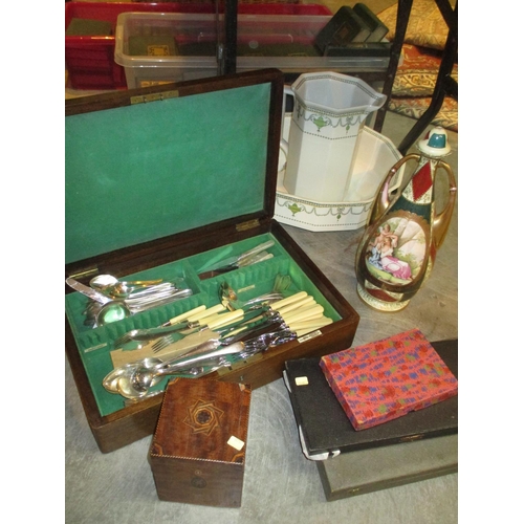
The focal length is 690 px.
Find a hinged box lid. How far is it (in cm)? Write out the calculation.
Location: (170, 161)
Opposite edges: (65, 201), (279, 119)
Size in the image = sqrt((279 - 65)^2 + (201 - 119)^2) = 229 px
True size ≈ 37.1 cm
Distance from the camera = focal length * true size / size in the image = 690 * 37.1 / 229 = 111.8 cm
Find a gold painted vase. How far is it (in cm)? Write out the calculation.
Location: (406, 230)
Opposite edges: (376, 307), (441, 129)
Size in the image = sqrt((441 - 376)^2 + (307 - 129)^2) = 189 px
True size ≈ 30.7 cm
Distance from the camera = focal length * true size / size in the image = 690 * 30.7 / 189 = 112.1 cm
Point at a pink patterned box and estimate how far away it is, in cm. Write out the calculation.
Location: (388, 378)
Opposite edges: (329, 385), (450, 371)
Size in the image = sqrt((450 - 329)^2 + (385 - 371)^2) = 122 px
True size ≈ 18.3 cm
Distance from the camera = focal length * true size / size in the image = 690 * 18.3 / 122 = 103.5 cm
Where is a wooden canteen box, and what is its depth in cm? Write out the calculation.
Location: (178, 223)
Opposite edges: (150, 434), (191, 82)
Size in the image = sqrt((191 - 150)^2 + (434 - 82)^2) = 354 px
True size ≈ 57.7 cm
Distance from the camera = focal length * true size / size in the image = 690 * 57.7 / 354 = 112.5 cm
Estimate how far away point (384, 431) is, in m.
0.997
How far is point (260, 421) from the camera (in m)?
1.059
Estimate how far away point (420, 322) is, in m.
1.231
